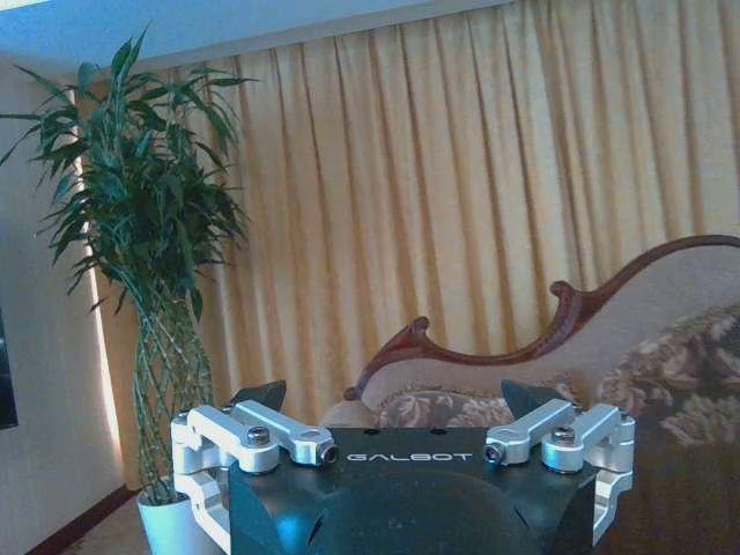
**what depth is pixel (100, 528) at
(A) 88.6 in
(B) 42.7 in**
A

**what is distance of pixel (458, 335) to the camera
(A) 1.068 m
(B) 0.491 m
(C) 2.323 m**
C

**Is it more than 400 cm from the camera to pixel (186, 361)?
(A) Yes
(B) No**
B

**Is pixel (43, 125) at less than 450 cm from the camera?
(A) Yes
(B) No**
A

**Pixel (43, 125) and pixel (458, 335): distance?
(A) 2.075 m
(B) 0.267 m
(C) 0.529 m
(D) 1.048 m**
A

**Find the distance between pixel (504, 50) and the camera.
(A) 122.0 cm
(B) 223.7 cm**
B

